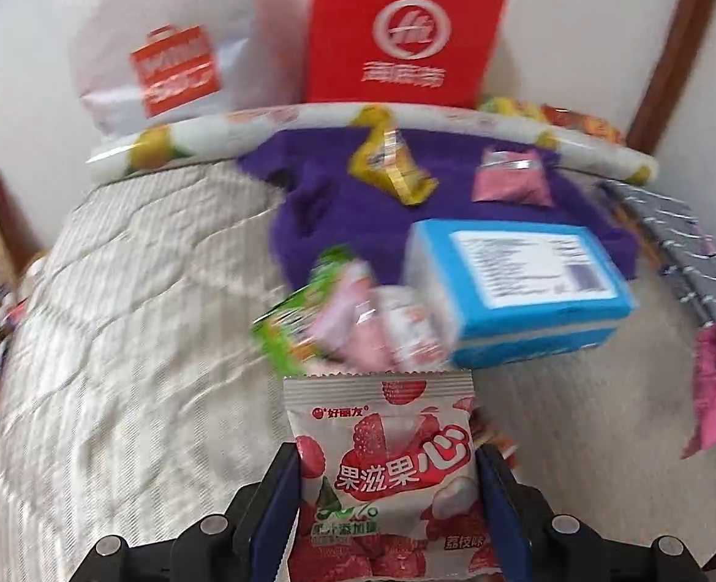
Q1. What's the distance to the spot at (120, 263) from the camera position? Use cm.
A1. Approximately 28.6 cm

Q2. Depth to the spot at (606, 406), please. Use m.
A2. Approximately 0.228 m

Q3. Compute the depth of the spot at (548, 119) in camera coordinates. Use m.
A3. Approximately 0.570 m

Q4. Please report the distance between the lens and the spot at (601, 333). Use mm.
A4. Approximately 248 mm

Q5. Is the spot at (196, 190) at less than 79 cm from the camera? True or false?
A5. True

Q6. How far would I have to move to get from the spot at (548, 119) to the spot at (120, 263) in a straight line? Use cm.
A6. Approximately 67.7 cm

